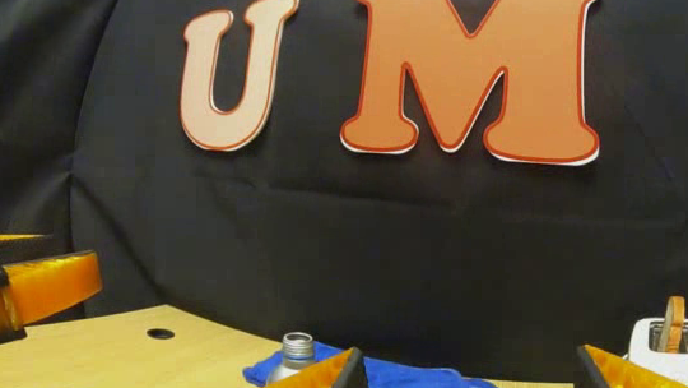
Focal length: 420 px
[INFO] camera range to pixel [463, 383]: 0.496 meters
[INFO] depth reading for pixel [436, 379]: 0.499 meters
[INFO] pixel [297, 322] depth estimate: 0.680 meters
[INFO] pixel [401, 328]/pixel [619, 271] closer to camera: Pixel [619, 271]
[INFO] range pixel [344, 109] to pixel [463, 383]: 0.482 meters
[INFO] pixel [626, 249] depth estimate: 0.427 meters
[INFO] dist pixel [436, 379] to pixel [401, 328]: 0.113 meters
